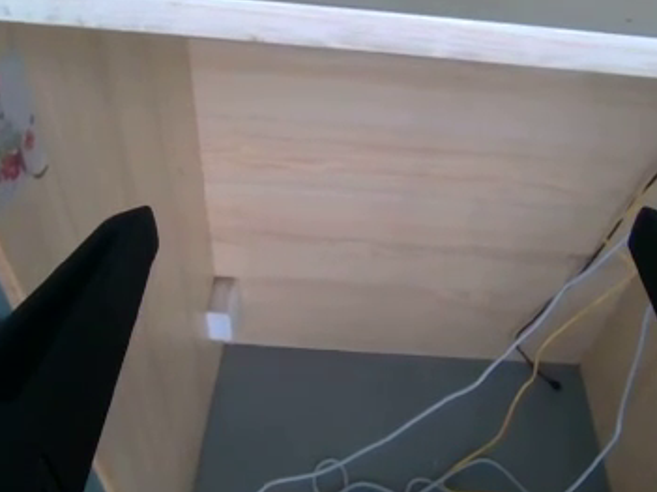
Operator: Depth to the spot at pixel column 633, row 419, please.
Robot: 1003 millimeters
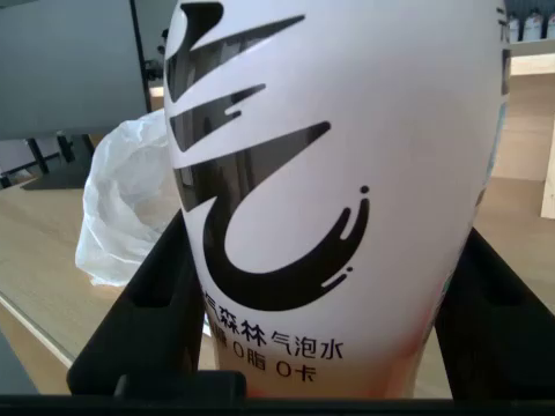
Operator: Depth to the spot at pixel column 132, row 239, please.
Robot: 541 millimeters
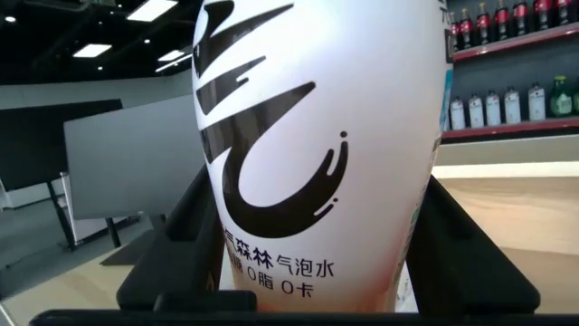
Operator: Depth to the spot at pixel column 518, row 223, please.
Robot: 455 millimeters
